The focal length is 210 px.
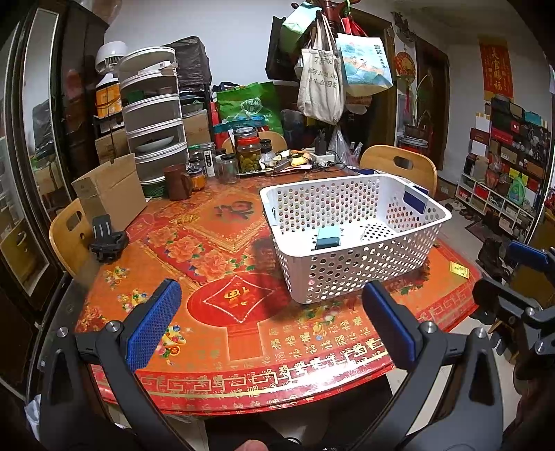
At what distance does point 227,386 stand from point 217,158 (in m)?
0.85

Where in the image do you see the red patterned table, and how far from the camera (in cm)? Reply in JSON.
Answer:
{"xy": [222, 312], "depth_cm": 33.6}

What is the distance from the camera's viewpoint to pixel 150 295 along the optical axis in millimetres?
367

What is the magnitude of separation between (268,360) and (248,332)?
0.195 ft

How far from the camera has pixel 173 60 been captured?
2.088 ft

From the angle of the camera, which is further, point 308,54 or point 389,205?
point 308,54

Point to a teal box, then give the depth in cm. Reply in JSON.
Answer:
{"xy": [328, 238], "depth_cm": 38.7}

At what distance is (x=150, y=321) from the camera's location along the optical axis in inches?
3.08

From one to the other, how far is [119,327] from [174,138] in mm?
881

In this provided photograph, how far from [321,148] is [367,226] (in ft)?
2.04

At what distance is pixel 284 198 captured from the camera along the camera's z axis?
1.472ft

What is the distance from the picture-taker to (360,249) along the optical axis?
261 millimetres

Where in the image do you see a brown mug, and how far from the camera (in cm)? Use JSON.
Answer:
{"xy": [178, 181], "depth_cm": 72.2}

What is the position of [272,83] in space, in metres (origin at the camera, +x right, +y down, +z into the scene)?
(0.003, -0.961, 1.284)

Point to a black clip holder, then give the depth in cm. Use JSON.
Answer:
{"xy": [107, 239], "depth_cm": 44.9}

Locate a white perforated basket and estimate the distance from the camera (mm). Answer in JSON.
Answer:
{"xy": [361, 264], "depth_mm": 282}

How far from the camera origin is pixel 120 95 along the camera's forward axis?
0.60 metres

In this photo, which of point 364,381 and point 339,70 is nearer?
point 364,381

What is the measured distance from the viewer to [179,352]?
264 millimetres

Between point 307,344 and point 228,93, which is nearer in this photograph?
point 307,344

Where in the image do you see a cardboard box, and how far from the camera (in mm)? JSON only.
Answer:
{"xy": [111, 194], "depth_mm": 526}

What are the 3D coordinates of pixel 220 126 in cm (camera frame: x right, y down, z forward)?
(-34.7, -63.0, 132.0)

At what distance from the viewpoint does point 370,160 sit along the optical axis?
0.95 m
